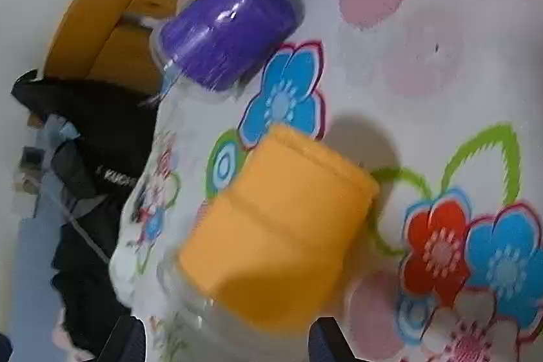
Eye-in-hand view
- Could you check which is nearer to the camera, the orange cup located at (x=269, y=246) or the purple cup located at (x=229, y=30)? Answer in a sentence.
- Between the orange cup located at (x=269, y=246) and the purple cup located at (x=229, y=30), the lens is nearest to the orange cup.
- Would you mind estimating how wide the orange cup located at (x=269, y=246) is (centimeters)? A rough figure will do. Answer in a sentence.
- The true width of the orange cup located at (x=269, y=246) is 6 cm.
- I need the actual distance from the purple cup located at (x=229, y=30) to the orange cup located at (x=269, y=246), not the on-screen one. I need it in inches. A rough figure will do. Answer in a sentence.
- Going straight from the purple cup located at (x=229, y=30) to the orange cup located at (x=269, y=246) covers 6 in.
